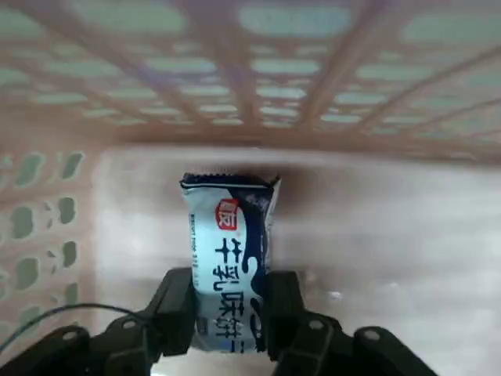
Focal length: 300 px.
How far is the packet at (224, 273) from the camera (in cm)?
12.7
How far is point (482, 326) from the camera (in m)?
0.163
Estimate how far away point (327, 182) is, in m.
0.157
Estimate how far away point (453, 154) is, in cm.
14.6
